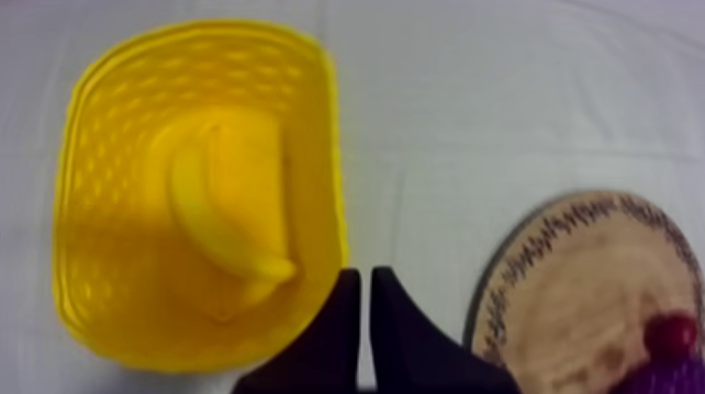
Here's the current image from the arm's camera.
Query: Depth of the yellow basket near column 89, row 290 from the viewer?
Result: 0.242 m
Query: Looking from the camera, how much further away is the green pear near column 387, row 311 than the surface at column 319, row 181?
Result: I can't tell, because I don't see any green pear.
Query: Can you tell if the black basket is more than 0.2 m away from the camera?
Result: I don't see a black basket.
